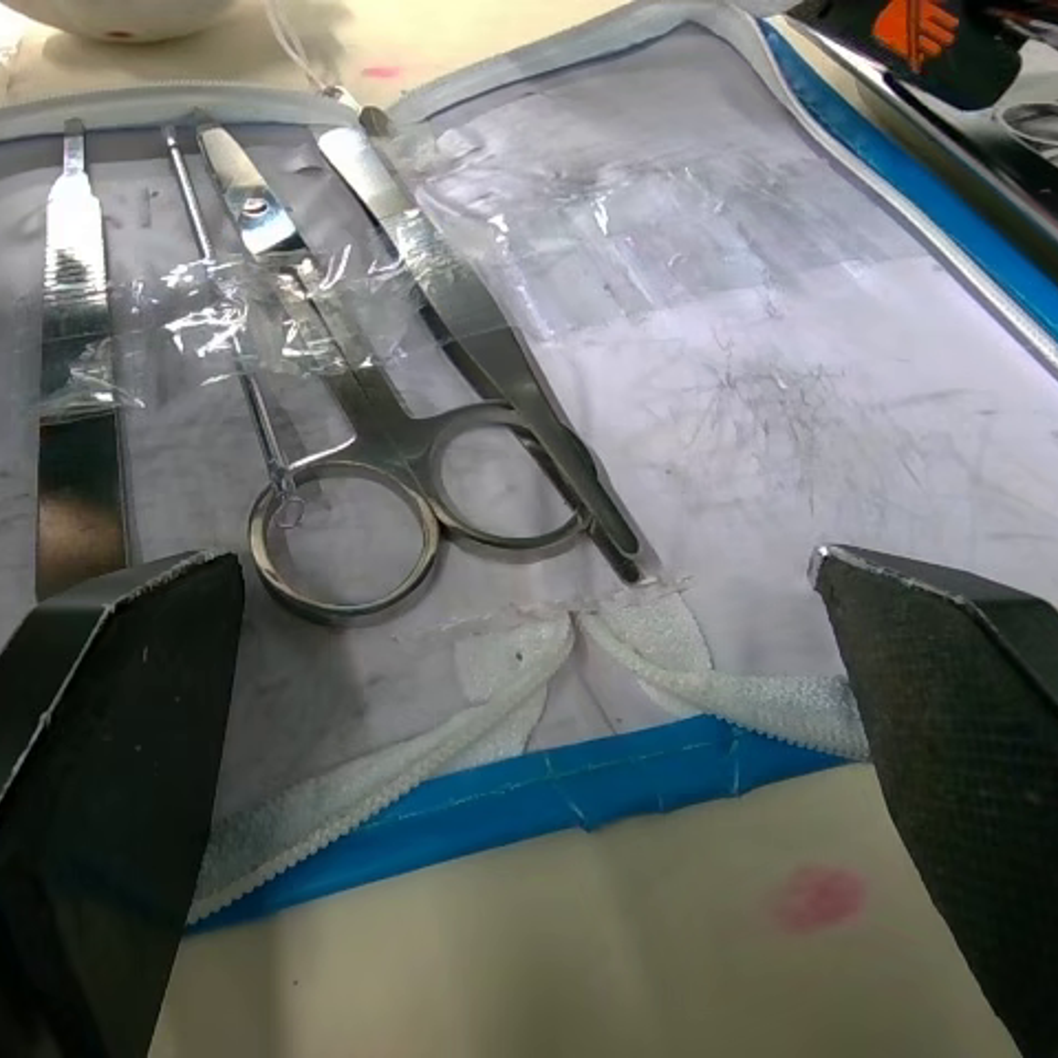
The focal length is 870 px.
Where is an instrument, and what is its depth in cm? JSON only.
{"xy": [84, 545], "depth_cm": 10.9}
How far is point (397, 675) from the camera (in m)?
0.094
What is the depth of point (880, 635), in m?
0.087
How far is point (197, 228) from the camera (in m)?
0.156
